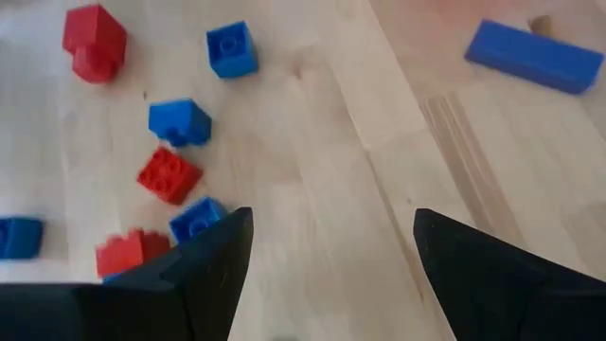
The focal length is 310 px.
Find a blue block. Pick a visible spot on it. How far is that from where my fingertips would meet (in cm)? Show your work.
Where the fingertips would meet: at (333, 227), depth ≈ 11.0 cm
Blue block: at (556, 64), depth ≈ 19.2 cm
Forward = object depth - fingertip depth = 19.2 - 11.0 = 8.2 cm
Right of the fingertips ≈ 14.9 cm
Down from the fingertips ≈ -8.8 cm
Straight-line distance = √(forward² + right² + down²) = √(8.2² + 14.9² + (-8.8)²) = 19.1 cm
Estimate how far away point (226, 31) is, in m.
0.23
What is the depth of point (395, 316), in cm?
18.3
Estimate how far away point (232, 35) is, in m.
0.23
